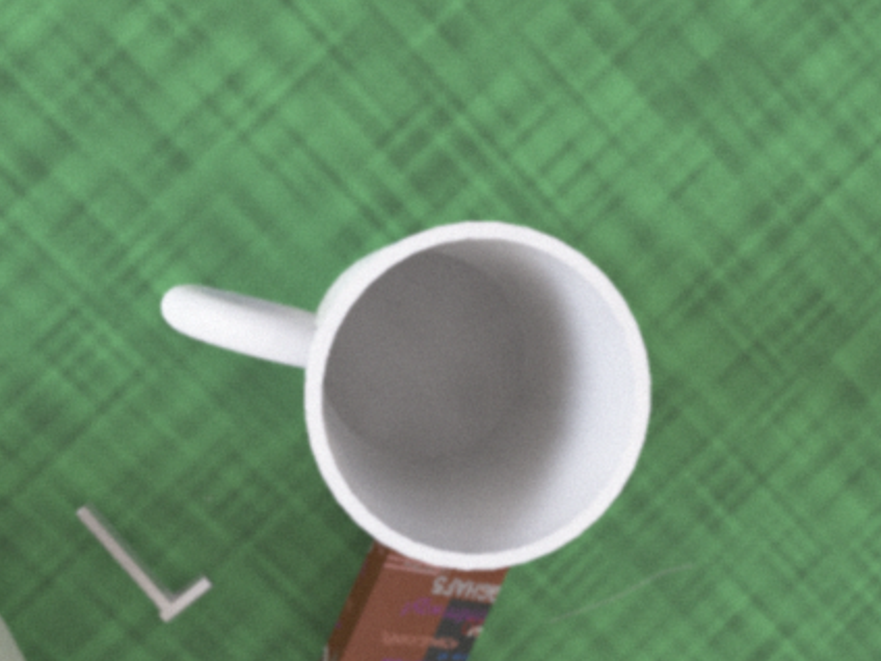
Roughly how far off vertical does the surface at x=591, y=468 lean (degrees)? 0 degrees
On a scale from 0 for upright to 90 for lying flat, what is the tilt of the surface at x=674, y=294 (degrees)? 90 degrees
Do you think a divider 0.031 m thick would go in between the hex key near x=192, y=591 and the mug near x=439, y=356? yes
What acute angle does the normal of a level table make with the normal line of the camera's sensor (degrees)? 8 degrees
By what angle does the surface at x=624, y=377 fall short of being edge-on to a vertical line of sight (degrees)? 1 degree
